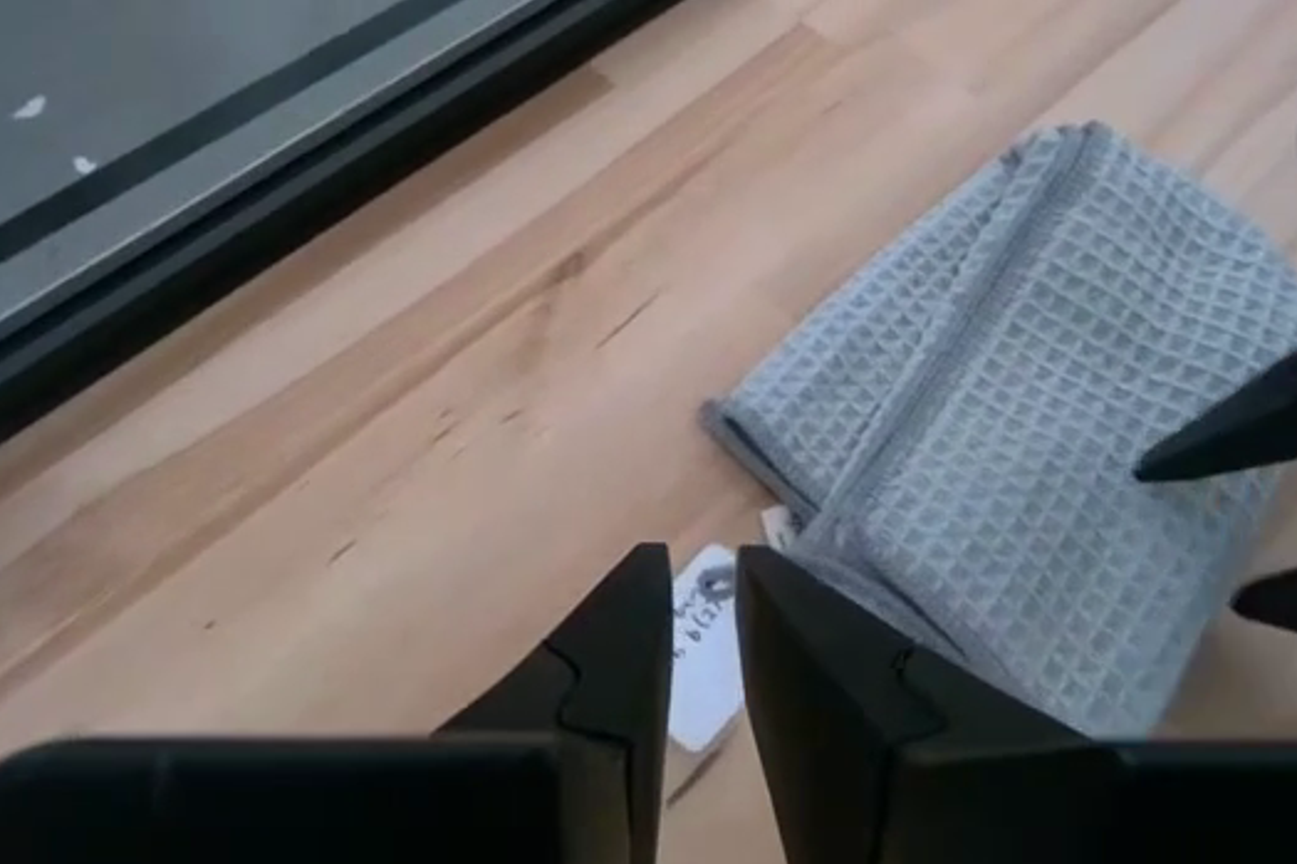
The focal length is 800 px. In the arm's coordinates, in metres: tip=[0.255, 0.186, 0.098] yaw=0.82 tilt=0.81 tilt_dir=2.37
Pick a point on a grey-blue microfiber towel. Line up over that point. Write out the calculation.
Grey-blue microfiber towel: at (1023, 441)
Going straight down, the gripper lands at: (666, 709)
Gap right in the picture ~ 0.109 m
Gap up in the picture ~ 0.077 m
Picture right, in the arm's axes = (cos(yaw), sin(yaw)) = (cos(0.82), sin(0.82)) = (0.682, 0.731)
Picture up, in the arm's axes = (-sin(yaw), cos(yaw)) = (-0.731, 0.682)
Move = gap right * picture right + gap up * picture up = 0.109 * (0.682, 0.731) + 0.077 * (-0.731, 0.682) = (0.018, 0.132) m
New position = tip + move = (0.255, 0.186) + (0.018, 0.132) = (0.273, 0.318) m
Length of the move = sqrt(0.018**2 + 0.132**2) = 0.133 m
Lined up already (within 0.02 m)? 0.133 >= 0.02, so no
